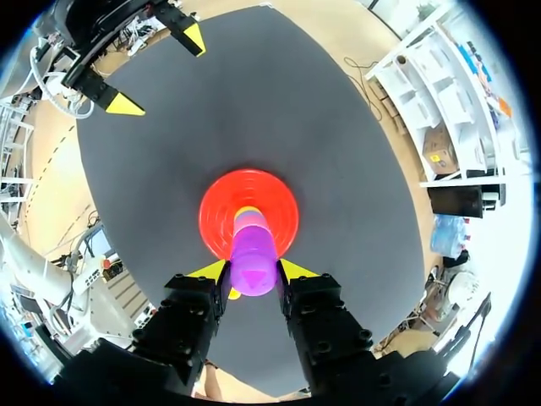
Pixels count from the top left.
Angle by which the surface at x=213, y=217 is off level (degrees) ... 3
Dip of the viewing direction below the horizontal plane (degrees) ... 81
